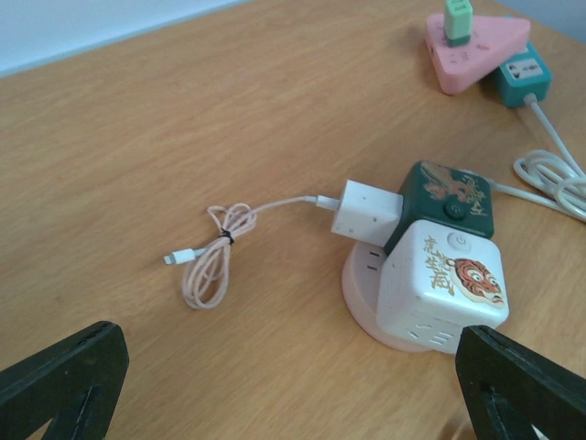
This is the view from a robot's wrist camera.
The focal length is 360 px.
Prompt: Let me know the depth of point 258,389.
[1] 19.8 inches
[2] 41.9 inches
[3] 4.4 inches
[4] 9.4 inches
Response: 4

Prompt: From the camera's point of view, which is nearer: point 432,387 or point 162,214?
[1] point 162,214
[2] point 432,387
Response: 2

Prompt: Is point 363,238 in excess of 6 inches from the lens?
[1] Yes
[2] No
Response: 1

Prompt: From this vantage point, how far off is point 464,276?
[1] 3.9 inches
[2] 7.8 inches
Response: 2

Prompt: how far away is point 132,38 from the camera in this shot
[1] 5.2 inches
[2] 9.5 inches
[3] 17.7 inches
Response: 3

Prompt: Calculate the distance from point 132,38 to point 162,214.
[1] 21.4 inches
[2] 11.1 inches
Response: 2

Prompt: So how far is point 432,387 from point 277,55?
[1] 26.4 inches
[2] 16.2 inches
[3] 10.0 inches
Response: 2

